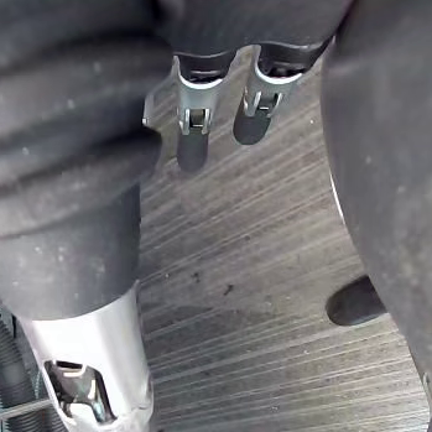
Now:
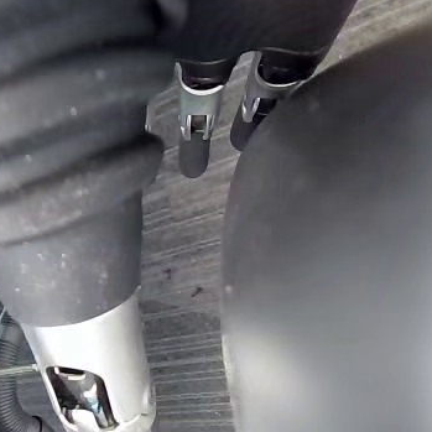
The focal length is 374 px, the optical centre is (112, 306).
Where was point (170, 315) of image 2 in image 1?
[206, 317]
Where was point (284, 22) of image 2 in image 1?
on the gripper
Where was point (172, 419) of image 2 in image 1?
[229, 419]
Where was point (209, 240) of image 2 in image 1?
[231, 237]
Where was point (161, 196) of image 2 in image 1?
[174, 204]
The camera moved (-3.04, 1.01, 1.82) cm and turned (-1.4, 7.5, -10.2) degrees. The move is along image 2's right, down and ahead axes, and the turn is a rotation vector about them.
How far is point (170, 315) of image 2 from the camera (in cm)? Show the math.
Match in image 1: (206, 317)
Lens distortion: small
Corrected for the turn = (206, 317) rotated by (1.4, -7.5, 10.2) degrees = (153, 320)
Parallax in x = 153 - 170 = -17 px
Pixels from centre = 153 - 112 = 41 px
Depth = (focal length × move right - pixels from centre × move ahead) / parallax = (374 × (-3.04) - 41 × 1.82) / (-17) = (-1136.96 - 74.62) / (-17) = -1211.58 / (-17) = 71.3 cm
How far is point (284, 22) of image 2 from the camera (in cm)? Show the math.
Match in image 1: it moves with the camera, so can't triangulate
Depth ≈ 6.0 cm
